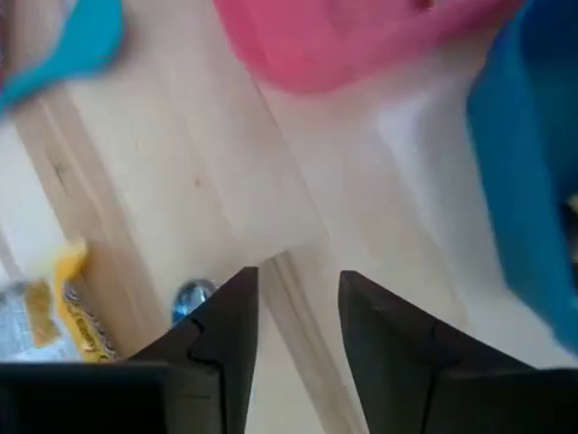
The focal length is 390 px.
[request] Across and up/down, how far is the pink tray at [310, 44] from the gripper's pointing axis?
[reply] right: 1.2 cm, up: 6.9 cm
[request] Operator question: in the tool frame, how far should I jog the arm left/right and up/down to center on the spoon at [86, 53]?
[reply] left: 10.3 cm, up: 6.5 cm
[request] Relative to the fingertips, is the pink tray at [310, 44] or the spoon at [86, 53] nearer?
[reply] the pink tray
